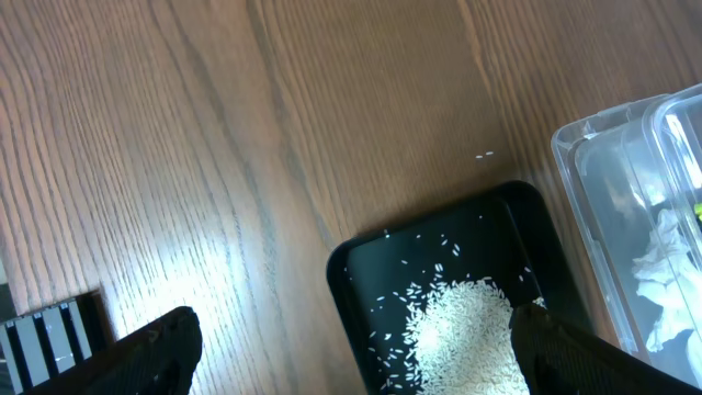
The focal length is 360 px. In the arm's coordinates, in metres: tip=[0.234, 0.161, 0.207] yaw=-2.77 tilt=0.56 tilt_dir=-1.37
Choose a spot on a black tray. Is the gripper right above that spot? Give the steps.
Black tray: pixel (496, 224)
Where the gripper would land: (325, 259)
Offset right in the image ≈ 0.153 m
Offset up in the image ≈ 0.033 m
Image right, in the arm's axes = (cos(yaw), sin(yaw)) = (cos(-2.77), sin(-2.77)) = (-0.932, -0.363)
Image up, in the arm's axes = (-sin(yaw), cos(yaw)) = (0.363, -0.932)
Move = offset right · image right + offset up · image up = 0.153 · (-0.932, -0.363) + 0.033 · (0.363, -0.932) = (-0.131, -0.086) m
New position = tip + move = (0.234, 0.161) + (-0.131, -0.086) = (0.103, 0.075) m
Length of the move = √((-0.131)² + (-0.086)²) = 0.157 m
Lined up (within 0.02 m)? 0.157 ≥ 0.02, so no
